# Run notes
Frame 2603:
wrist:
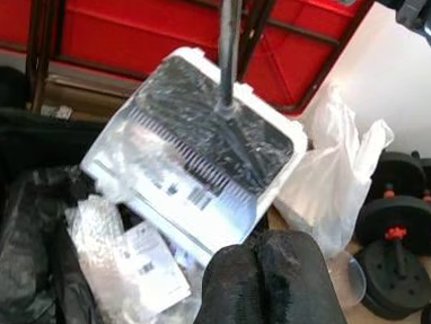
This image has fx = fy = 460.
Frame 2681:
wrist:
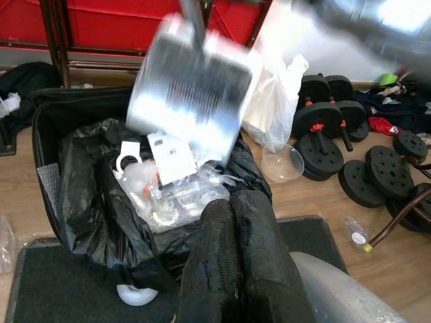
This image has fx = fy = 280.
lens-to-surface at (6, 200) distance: 72.7 cm
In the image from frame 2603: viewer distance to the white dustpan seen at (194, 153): 65.9 cm
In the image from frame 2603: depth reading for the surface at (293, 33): 99.3 cm
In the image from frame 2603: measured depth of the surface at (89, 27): 94.1 cm
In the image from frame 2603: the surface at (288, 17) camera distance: 96.3 cm
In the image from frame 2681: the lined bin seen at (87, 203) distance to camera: 55.4 cm
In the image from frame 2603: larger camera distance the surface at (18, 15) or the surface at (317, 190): the surface at (317, 190)
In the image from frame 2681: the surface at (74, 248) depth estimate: 50.9 cm
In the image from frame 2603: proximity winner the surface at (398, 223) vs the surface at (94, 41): the surface at (94, 41)
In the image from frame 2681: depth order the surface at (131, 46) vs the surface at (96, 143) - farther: the surface at (131, 46)
